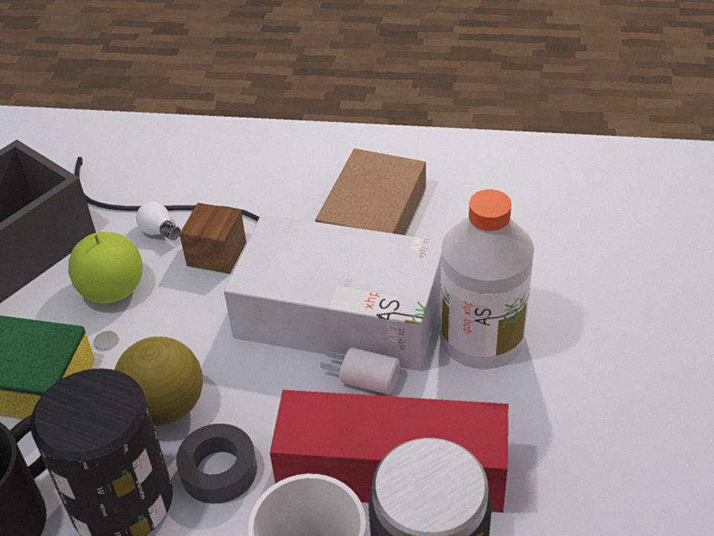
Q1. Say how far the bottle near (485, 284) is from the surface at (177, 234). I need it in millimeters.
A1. Looks like 309 mm.

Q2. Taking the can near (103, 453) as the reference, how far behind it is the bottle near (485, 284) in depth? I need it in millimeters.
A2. Roughly 101 mm.

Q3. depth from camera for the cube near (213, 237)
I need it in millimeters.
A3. It's about 875 mm away.

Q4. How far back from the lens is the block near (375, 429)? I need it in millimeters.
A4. About 713 mm from the camera.

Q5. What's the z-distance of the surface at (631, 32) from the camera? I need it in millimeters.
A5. 2364 mm from the camera.

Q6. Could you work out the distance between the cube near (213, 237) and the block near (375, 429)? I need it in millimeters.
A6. I'd say 250 mm.

